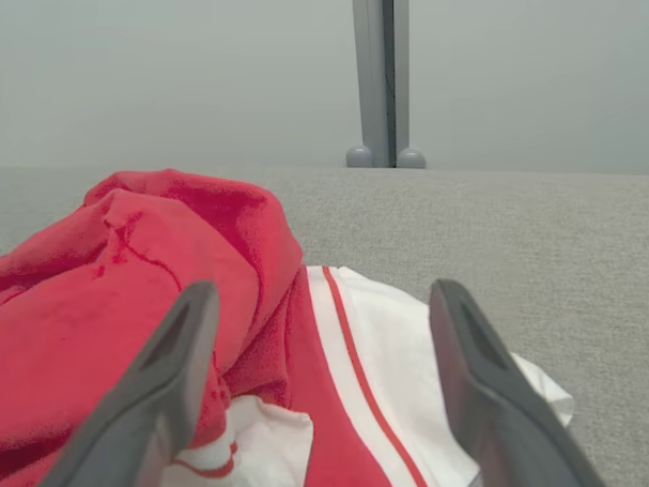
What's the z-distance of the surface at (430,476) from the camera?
It's roughly 7.3 inches from the lens.
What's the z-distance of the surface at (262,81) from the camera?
It's roughly 29.3 inches from the lens.
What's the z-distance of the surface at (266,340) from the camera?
It's roughly 8.1 inches from the lens.
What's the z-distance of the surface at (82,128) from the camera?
It's roughly 34.0 inches from the lens.
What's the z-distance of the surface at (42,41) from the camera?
It's roughly 30.9 inches from the lens.
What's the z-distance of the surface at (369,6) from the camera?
It's roughly 25.9 inches from the lens.
